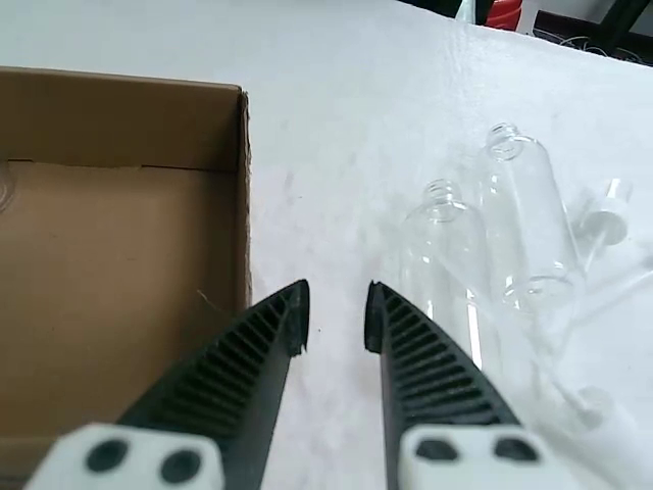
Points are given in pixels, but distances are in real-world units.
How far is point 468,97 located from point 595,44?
186.4cm

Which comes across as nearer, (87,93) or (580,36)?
(87,93)

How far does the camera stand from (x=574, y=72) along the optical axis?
0.44 m

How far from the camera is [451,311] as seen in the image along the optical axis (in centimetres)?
23.8

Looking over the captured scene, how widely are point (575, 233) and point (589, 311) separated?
0.06 metres

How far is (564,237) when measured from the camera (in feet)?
0.95

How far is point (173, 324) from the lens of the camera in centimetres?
20.6

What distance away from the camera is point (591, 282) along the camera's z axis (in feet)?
0.89

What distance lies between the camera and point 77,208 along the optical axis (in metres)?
0.23

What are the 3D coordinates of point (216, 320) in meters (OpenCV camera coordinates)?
(-0.054, 0.034, 0.211)

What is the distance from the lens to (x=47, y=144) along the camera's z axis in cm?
23.2

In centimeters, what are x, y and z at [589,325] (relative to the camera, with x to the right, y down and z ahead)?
(13.8, 4.3, 25.0)

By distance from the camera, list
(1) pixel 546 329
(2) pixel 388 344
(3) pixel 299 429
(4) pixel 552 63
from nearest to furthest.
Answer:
(2) pixel 388 344 < (3) pixel 299 429 < (1) pixel 546 329 < (4) pixel 552 63

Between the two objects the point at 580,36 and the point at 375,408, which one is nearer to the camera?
the point at 375,408

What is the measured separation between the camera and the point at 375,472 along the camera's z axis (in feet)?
0.60

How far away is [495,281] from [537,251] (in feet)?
0.14

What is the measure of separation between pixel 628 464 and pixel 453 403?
0.568 feet

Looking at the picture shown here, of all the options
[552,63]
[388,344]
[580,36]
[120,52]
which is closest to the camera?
[388,344]

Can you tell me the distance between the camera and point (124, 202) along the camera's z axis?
0.24m

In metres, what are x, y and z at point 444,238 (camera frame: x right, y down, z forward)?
(0.064, -0.004, 0.270)

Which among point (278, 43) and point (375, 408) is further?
point (278, 43)

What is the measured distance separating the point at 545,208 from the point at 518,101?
12.8cm

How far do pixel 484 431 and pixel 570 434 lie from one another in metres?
0.16
